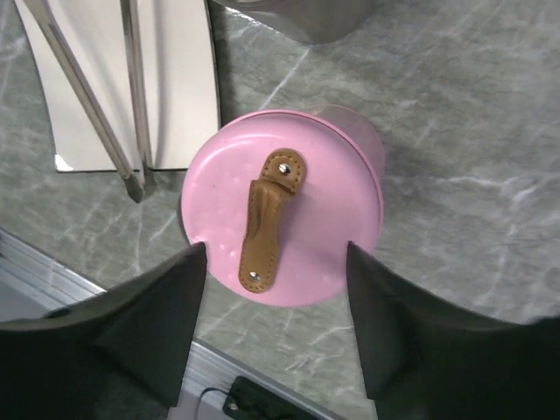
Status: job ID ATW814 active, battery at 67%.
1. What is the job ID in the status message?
The job ID is ATW814.
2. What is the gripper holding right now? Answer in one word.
Nothing
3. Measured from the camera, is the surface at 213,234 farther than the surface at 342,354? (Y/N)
N
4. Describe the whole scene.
A round pink container with a leather handle on its lid stands on a grey, marble-patterned surface. Two thin metal rods lie over a white, flat item beside it, and part of a grey object shows at the top edge. The dark fingers of a gripper reach in from the bottom.
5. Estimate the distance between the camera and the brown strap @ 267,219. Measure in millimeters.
162 millimetres
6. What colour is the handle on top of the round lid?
The handle is brown.
